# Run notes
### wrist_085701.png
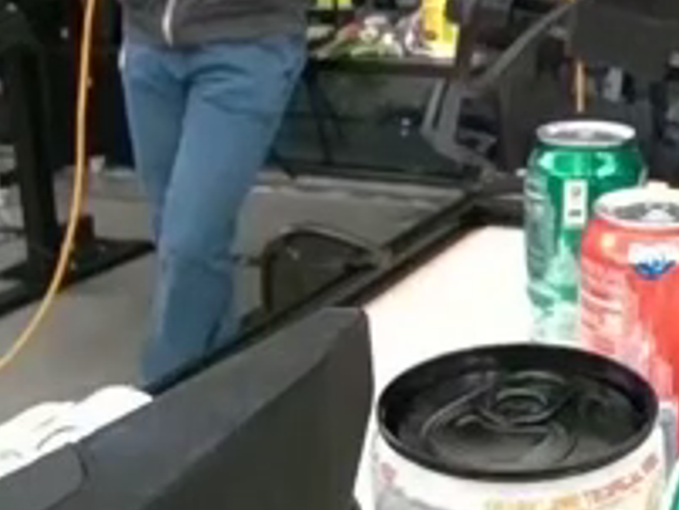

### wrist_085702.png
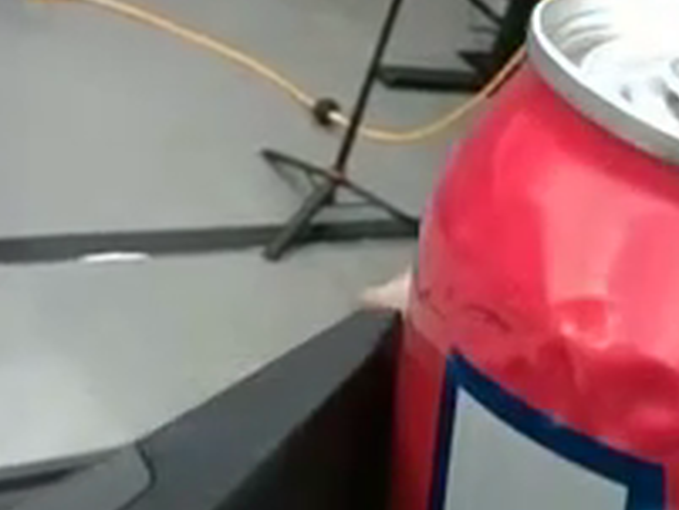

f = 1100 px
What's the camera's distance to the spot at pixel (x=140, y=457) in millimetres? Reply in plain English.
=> Close to 79 millimeters.
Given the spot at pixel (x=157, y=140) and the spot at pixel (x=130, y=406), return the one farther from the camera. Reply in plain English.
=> Probably the spot at pixel (x=157, y=140).
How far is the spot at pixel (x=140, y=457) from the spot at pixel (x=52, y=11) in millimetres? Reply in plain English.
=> My estimate is 2742 millimeters.
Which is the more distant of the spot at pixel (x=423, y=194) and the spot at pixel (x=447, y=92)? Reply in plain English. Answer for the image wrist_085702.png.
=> That would be the spot at pixel (x=447, y=92).
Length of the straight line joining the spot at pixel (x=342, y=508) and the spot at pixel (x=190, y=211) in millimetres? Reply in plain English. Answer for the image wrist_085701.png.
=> 1887 millimeters
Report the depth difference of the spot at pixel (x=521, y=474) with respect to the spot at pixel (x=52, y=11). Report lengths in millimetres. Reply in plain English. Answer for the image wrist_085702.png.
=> -2612 millimeters.
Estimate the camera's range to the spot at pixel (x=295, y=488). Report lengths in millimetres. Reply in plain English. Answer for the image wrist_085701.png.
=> Close to 93 millimeters.
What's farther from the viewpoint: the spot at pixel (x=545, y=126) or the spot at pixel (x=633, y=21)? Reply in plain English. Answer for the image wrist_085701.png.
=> The spot at pixel (x=545, y=126) lies farther out.
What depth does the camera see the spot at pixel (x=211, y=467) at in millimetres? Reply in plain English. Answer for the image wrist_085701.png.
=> Roughly 79 millimeters.
